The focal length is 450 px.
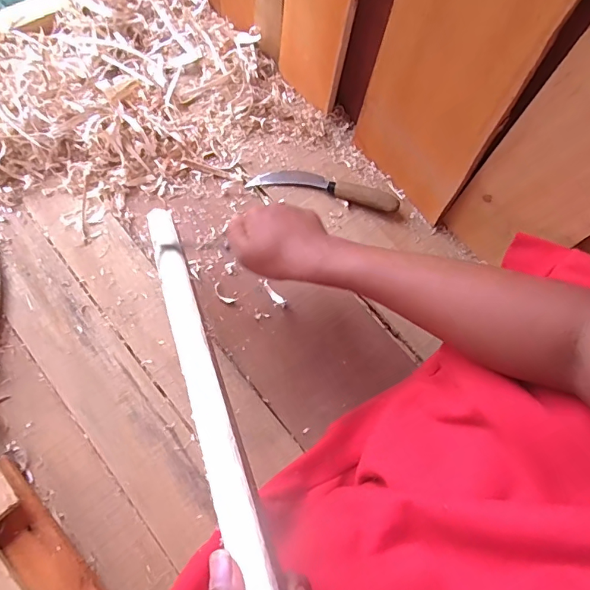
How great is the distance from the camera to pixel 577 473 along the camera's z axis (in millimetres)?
360

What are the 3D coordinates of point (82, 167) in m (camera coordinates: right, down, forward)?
(-0.286, -0.172, 0.604)

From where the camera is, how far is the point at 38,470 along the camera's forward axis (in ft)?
1.61

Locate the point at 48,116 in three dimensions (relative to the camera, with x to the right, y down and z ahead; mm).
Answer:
(-325, -236, 592)

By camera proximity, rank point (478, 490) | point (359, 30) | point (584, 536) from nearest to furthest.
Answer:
point (584, 536) → point (478, 490) → point (359, 30)

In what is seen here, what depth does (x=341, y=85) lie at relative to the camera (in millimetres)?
621

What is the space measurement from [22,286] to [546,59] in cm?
60.9

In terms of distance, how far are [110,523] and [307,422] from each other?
0.24m

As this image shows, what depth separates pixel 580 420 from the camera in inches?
14.30

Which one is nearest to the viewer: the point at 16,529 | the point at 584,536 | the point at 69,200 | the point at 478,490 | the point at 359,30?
the point at 584,536

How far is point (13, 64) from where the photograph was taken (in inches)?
23.29

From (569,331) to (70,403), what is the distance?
20.06 inches

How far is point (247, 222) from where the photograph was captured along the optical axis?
47.9 cm

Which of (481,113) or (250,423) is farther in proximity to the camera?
(250,423)

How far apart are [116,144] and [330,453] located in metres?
0.48

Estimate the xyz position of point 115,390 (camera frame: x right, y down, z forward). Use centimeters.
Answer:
(-21.1, 11.2, 52.6)

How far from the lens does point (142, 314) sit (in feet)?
1.83

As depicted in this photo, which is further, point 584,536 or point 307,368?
point 307,368

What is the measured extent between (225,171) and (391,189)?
0.778 ft

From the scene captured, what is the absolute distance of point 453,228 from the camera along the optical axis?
1.999ft

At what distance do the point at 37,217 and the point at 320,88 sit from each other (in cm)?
42.7

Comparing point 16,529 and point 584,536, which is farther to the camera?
point 16,529

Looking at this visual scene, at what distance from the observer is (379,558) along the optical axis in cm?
39.9
